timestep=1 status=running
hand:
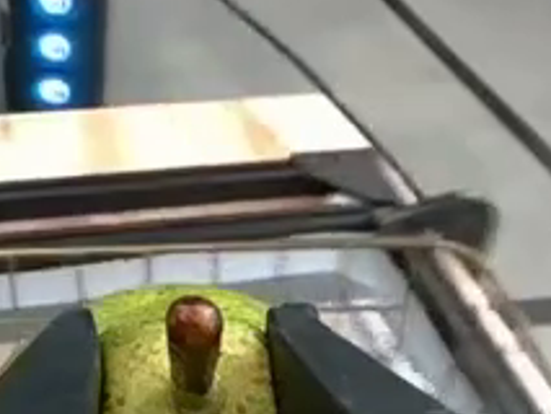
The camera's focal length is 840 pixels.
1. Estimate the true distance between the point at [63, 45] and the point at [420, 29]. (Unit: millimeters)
1299
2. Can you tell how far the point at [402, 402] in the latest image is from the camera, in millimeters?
82
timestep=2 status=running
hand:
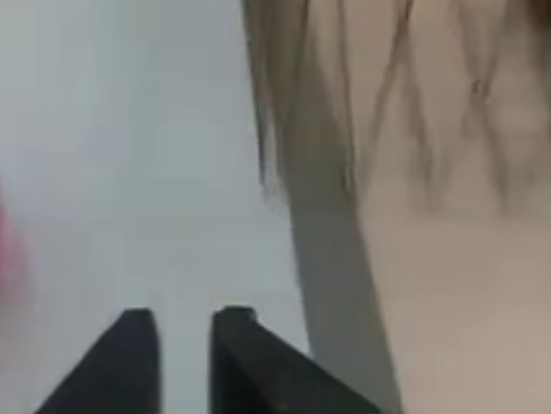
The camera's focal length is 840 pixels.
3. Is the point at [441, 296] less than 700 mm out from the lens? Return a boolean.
True
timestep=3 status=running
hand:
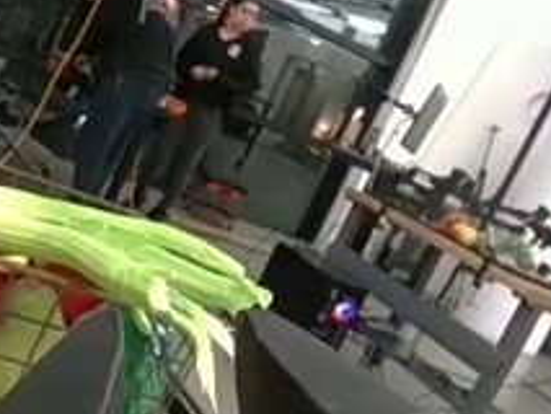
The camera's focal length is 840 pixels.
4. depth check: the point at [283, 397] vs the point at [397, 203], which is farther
point at [397, 203]
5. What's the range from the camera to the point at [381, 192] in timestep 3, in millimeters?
3942
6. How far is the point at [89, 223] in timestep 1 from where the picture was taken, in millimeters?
514
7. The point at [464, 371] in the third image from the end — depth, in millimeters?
475
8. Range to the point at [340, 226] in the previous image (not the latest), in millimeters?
319
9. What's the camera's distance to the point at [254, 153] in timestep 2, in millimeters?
342
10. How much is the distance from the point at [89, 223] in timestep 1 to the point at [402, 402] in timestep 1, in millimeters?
451
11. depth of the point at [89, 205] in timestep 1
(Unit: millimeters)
524
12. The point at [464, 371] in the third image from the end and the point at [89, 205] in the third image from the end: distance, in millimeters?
239
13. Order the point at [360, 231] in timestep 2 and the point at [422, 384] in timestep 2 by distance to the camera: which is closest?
point at [422, 384] in timestep 2
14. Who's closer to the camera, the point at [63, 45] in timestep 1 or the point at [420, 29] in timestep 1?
point at [63, 45] in timestep 1
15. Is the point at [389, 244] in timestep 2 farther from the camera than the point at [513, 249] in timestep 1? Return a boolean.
False
